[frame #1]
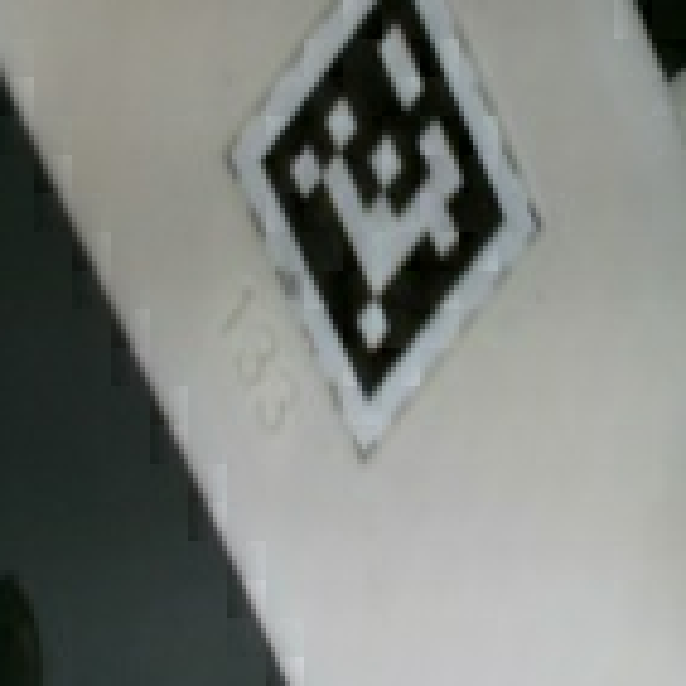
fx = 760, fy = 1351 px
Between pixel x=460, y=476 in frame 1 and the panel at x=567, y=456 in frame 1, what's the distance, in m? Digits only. 0.012
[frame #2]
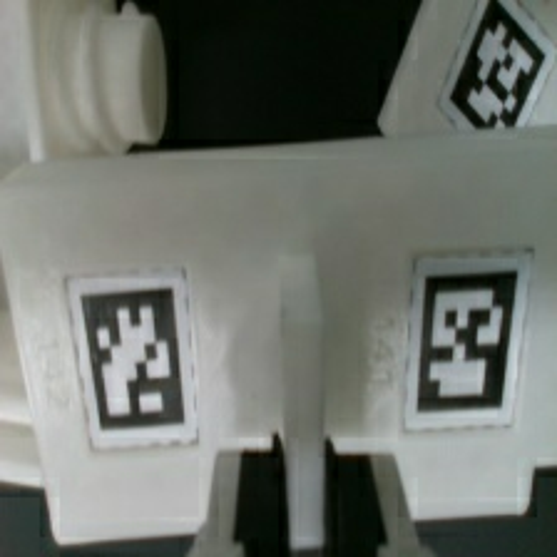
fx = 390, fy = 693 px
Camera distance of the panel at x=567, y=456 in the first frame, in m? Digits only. 0.088
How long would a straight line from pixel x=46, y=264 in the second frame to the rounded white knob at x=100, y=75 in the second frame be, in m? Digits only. 0.043
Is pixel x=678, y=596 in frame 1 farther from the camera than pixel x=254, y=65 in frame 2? no
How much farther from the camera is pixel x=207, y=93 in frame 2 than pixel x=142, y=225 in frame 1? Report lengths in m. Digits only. 0.059
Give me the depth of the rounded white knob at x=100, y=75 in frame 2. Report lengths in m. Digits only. 0.108
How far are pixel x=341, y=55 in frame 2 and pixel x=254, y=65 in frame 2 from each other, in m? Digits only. 0.031
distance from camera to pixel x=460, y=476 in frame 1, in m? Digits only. 0.089
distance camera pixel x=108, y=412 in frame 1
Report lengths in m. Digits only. 0.281
